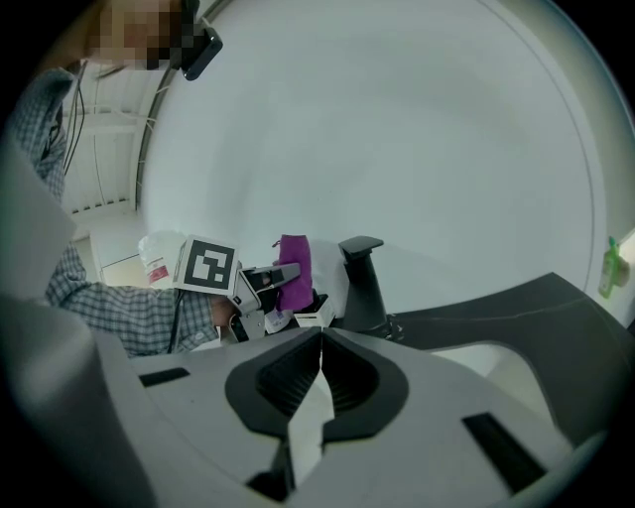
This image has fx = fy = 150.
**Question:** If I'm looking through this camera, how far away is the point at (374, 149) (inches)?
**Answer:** around 8.7 in

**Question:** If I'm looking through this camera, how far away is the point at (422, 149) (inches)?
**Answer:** around 7.4 in

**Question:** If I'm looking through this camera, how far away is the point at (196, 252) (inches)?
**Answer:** around 5.8 in

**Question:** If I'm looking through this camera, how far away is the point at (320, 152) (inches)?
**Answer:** around 10.3 in

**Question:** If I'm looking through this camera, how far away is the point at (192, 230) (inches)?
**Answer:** around 23.2 in

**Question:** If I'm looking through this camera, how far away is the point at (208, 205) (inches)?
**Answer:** around 18.7 in

